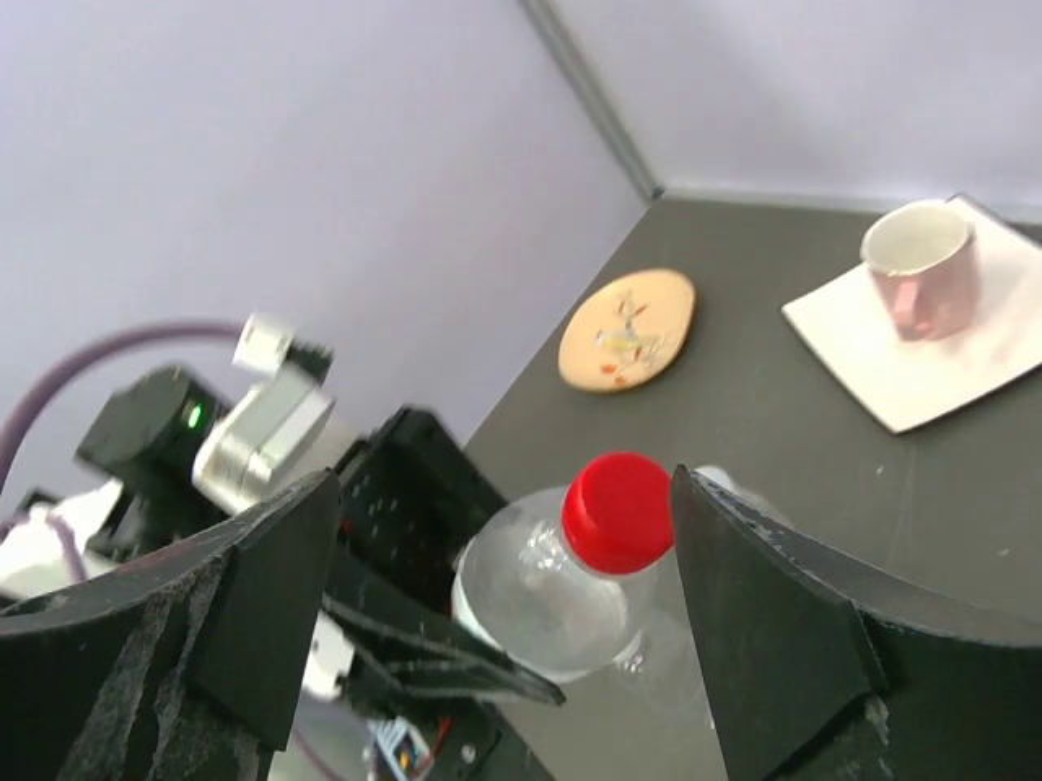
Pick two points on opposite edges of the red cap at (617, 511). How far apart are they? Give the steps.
Physical size ≈ 3.2 cm
Edge pixels: (617, 453), (617, 575)
Apparent size = 575 - 453 = 122 px
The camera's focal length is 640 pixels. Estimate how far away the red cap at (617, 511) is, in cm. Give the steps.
Distance = focal length · physical size / apparent size = 640 · 3.2 / 122 = 16.8 cm
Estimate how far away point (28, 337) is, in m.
0.654
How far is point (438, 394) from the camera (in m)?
0.946
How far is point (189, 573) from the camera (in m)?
0.085
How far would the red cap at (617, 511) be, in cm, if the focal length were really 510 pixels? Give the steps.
Distance = focal length · physical size / apparent size = 510 · 3.2 / 122 = 13.4 cm
